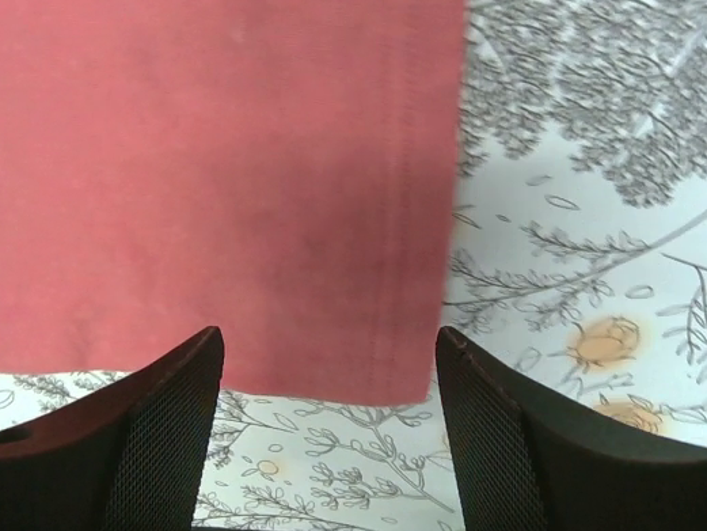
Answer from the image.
Operator: Checking: how far is pixel <268, 208> from pixel <192, 332>? Measure in centimeters.
Robot: Looks like 6.1 cm.
Operator: For this image, determine the depth of pixel <193, 52>. Measure in centimeters.
Robot: The depth is 14.4 cm.
Operator: What's the distance to pixel <192, 332> from the camera position? Measure in centimeters.
Robot: It's about 19.4 cm away.
Operator: How far off is pixel <268, 208> from whoever took this picture? Measure in centimeters.
Robot: Pixel <268, 208> sits about 16.5 cm away.
Operator: Pixel <520, 223> — depth? Measure in centimeters.
Robot: I'd estimate 15.6 cm.
Operator: How far away does pixel <111, 334> sit from the point where this was shot? Measure in centimeters.
Robot: 20.1 cm from the camera.
Operator: What's the z-distance of pixel <352, 204> from the camera? Measure in centimeters.
Robot: About 15.9 cm from the camera.
Operator: Where along the depth axis is pixel <67, 63>, counting from the camera? Measure in centimeters.
Robot: The camera is 15.0 cm from pixel <67, 63>.
